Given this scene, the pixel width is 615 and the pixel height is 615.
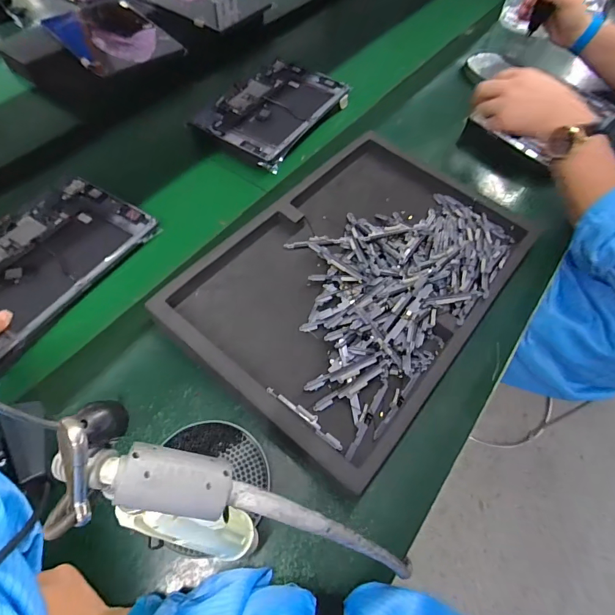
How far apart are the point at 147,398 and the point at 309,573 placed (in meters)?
0.233

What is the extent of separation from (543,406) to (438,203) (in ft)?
3.024

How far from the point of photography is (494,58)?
0.787 meters

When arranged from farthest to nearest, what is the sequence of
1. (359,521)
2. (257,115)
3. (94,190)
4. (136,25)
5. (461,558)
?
(136,25)
(461,558)
(257,115)
(94,190)
(359,521)

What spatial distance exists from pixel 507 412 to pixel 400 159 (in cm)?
94.1

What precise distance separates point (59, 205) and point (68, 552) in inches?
16.94

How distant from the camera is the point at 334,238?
0.515 m

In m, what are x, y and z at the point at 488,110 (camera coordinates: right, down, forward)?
(0.265, -0.287, 0.572)

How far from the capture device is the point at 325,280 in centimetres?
48.0

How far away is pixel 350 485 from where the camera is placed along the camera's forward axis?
348mm

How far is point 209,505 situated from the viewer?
5.05 inches

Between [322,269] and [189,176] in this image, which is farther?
[189,176]

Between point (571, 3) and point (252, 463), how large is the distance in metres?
0.880

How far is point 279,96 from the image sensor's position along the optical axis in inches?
26.69

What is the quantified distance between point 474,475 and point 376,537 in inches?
36.28

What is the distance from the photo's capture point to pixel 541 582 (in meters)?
1.029

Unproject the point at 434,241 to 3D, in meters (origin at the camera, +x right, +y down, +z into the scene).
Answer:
(0.160, -0.083, 0.491)

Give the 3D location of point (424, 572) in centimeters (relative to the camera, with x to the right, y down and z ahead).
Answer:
(31.8, 72.0, 106.2)

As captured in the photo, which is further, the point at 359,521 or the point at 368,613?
the point at 359,521

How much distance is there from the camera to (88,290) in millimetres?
478

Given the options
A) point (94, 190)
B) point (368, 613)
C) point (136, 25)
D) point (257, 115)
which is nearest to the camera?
point (368, 613)

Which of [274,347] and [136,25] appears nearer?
[274,347]

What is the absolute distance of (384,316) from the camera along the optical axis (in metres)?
0.434
